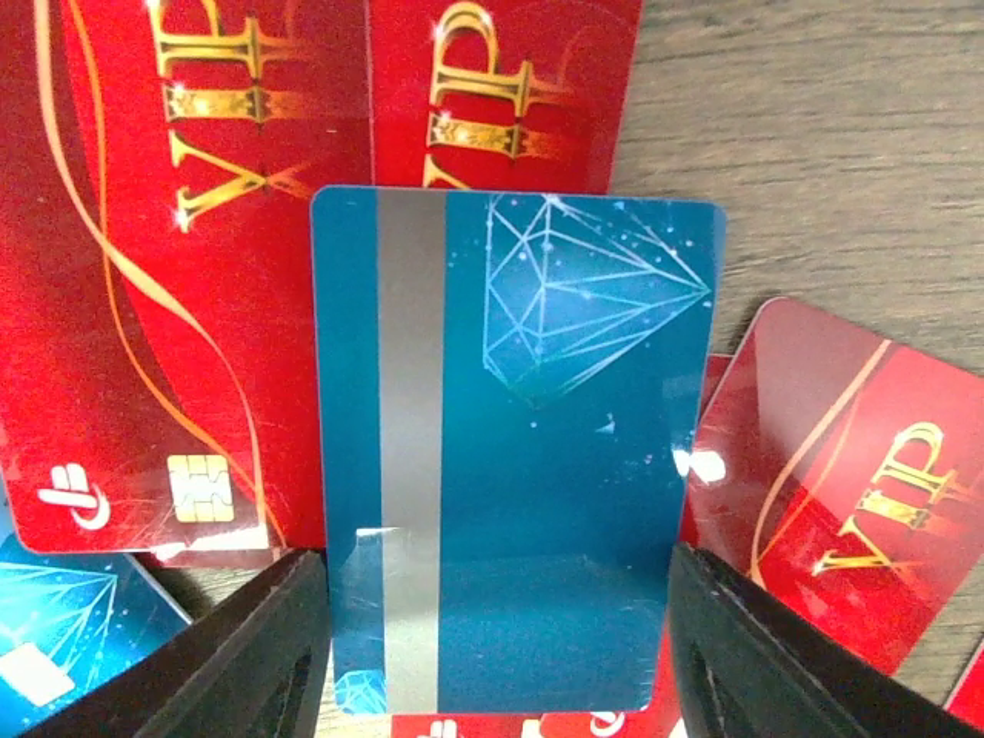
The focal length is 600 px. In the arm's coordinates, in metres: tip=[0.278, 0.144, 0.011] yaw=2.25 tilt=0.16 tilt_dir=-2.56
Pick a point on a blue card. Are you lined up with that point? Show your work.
Blue card: at (514, 342)
Spot straight below the gripper: (498, 585)
Gap right in the picture ≈ 0.001 m
Gap up in the picture ≈ 0.040 m
Picture right, in the arm's axes = (cos(yaw), sin(yaw)) = (cos(2.25), sin(2.25)) = (-0.628, 0.778)
Picture up, in the arm's axes = (-sin(yaw), cos(yaw)) = (-0.778, -0.628)
Move = gap right × picture right + gap up × picture up = 0.001 × (-0.628, 0.778) + 0.040 × (-0.778, -0.628) = (-0.032, -0.024) m
Target = tip + move = (0.278, 0.144) + (-0.032, -0.024) = (0.246, 0.120) m
Distance to move = √((-0.032)² + (-0.024)²) = 0.040 m
Lined up (within 0.02 m)? 0.040 ≥ 0.02, so no
